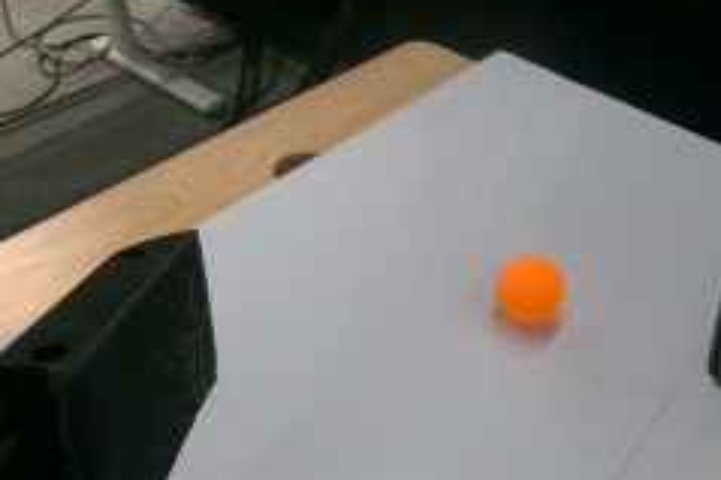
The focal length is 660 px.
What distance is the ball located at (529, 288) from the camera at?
Roughly 0.367 m.
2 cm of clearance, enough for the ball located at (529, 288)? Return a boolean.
False
